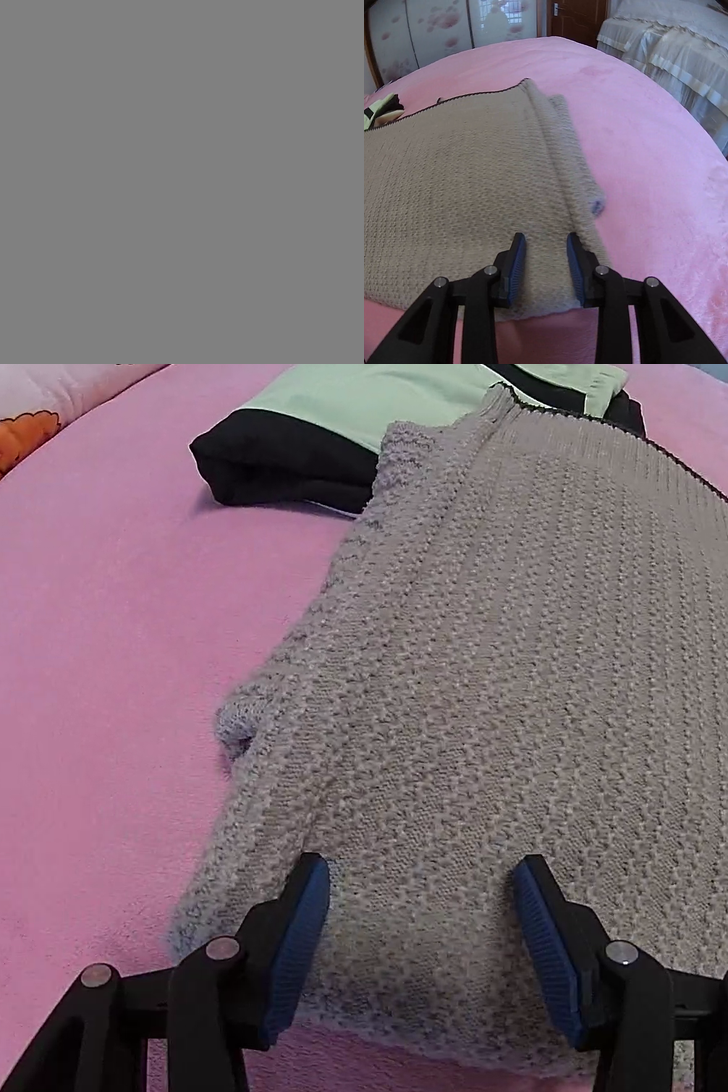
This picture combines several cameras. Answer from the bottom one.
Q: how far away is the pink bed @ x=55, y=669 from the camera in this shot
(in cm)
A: Approximately 16.9 centimeters.
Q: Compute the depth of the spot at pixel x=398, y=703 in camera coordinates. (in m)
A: It's 0.123 meters away.
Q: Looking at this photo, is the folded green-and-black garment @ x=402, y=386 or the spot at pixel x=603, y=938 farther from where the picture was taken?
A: The folded green-and-black garment @ x=402, y=386.
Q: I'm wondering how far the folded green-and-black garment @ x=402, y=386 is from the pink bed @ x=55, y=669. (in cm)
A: 24.3 centimeters or so.
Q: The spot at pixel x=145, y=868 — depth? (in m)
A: About 0.123 meters from the camera.
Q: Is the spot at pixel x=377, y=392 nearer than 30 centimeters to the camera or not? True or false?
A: true
